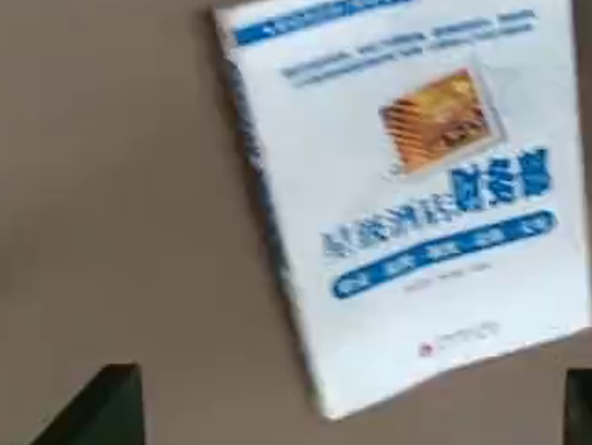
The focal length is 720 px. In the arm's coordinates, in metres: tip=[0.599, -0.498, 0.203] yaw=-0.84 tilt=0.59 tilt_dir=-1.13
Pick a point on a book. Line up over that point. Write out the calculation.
Book: at (406, 84)
Going straight down, the gripper lands at: (139, 152)
Gap right in the image ≈ 0.125 m
Gap up in the image ≈ 0.021 m
Image right, in the arm's axes = (cos(yaw), sin(yaw)) = (cos(-0.84), sin(-0.84)) = (0.667, -0.745)
Image up, in the arm's axes = (-sin(yaw), cos(yaw)) = (0.745, 0.667)
Move = gap right * image right + gap up * image up = 0.125 * (0.667, -0.745) + 0.021 * (0.745, 0.667) = (0.099, -0.079) m
Goal = tip + move = (0.599, -0.498) + (0.099, -0.079) = (0.698, -0.577) m
Length of the move = sqrt(0.099^2 + (-0.079)^2) = 0.127 m
Lined up to begin with (within 0.02 m)? 0.127 >= 0.02, so no
